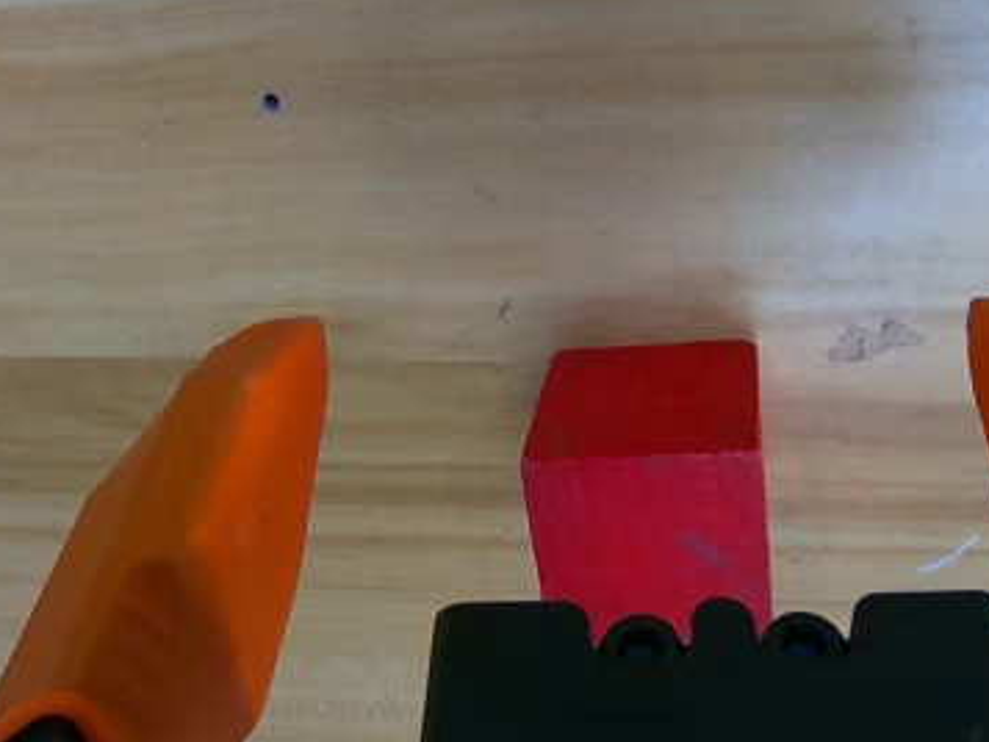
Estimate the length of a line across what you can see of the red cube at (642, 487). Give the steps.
Real span ≈ 4.0 cm
Edge pixels: (525, 494), (766, 481)
Apparent span = √((766 − 525)² + (494 − 481)²) = 241 px
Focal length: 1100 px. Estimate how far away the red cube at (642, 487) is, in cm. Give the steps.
Distance = focal length × real span / apparent span = 1100 × 4.0 / 241 = 18.3 cm
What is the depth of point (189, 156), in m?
0.21
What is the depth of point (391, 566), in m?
0.24
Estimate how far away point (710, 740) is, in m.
0.07
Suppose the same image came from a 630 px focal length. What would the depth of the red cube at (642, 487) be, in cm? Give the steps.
Distance = focal length × real span / apparent span = 630 × 4.0 / 241 = 10.5 cm
